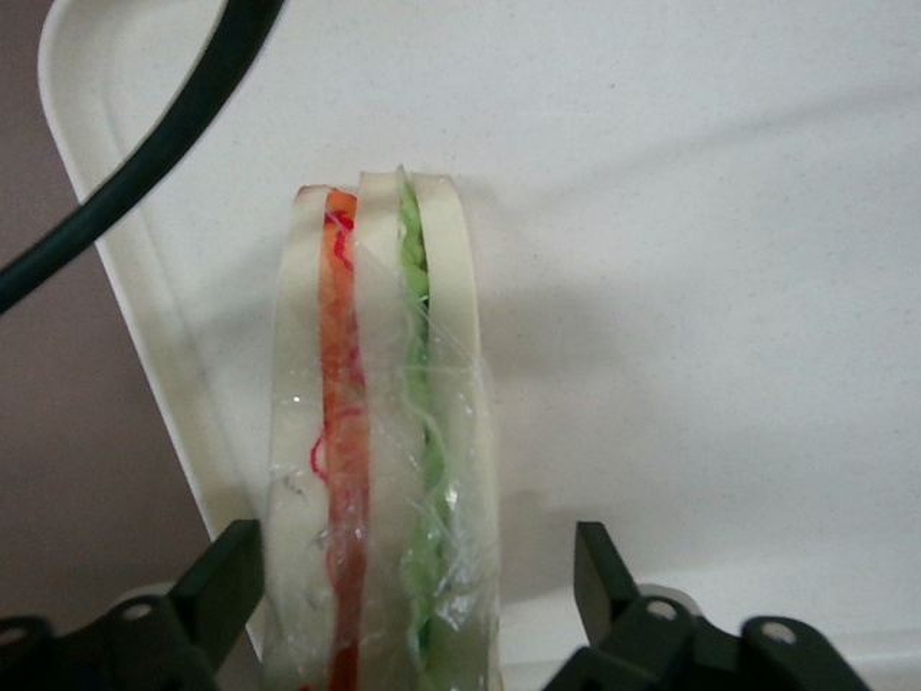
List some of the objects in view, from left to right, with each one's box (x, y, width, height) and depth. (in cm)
- white plastic tray: [40, 0, 881, 691]; 15.7 cm
- wrapped sandwich: [263, 170, 236, 521]; 11.9 cm

